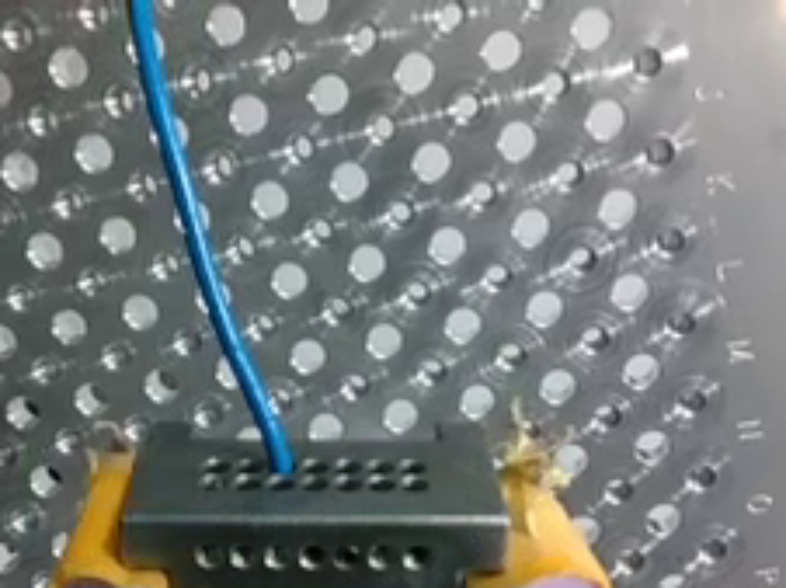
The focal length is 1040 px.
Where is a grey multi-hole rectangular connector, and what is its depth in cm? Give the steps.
Location: (380, 523)
Edges: (126, 509), (502, 509)
Size in the image = 502 - 126 = 376 px
True size ≈ 4.3 cm
Distance = focal length · true size / size in the image = 1040 · 4.3 / 376 = 11.9 cm
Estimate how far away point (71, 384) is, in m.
0.278
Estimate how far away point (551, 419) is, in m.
0.263
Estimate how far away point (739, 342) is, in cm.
25.1
